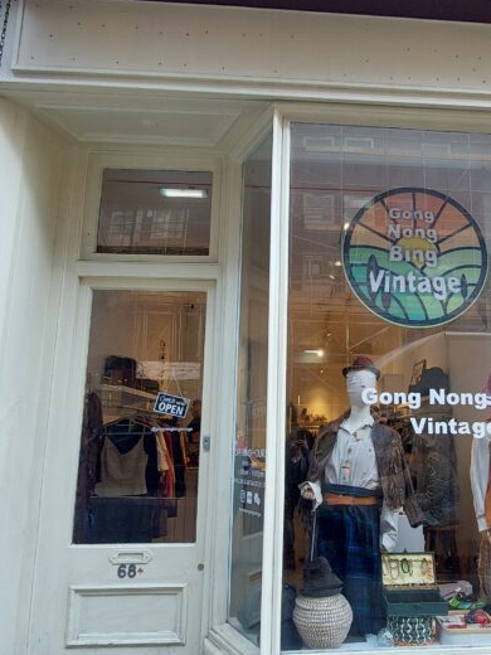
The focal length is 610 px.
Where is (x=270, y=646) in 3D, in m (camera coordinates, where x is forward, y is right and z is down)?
(3.77, 0.17, 2.01)

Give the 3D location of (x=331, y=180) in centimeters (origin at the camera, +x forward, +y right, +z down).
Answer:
(460, 67, -111)

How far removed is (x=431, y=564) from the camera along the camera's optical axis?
412 centimetres

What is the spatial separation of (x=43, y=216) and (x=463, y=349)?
3468 mm

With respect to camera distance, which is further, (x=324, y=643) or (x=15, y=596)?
(x=15, y=596)

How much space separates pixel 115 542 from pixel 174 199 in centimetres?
288

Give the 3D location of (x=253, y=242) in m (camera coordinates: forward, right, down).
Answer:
(4.90, 0.09, -0.67)

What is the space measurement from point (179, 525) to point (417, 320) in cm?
249

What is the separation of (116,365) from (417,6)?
3614 millimetres

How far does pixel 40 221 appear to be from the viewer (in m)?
5.11

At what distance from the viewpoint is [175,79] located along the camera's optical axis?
4510 millimetres

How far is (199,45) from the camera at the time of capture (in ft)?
14.8

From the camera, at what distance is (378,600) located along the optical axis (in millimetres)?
4030

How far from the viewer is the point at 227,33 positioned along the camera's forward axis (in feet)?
14.8

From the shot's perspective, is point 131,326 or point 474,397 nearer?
point 474,397

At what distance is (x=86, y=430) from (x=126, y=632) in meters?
1.58

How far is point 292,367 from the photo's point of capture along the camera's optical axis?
4296 mm

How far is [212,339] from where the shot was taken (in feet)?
16.8

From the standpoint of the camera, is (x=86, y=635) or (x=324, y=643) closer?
(x=324, y=643)

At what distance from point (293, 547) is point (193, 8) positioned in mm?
3865

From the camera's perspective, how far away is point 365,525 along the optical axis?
419 centimetres
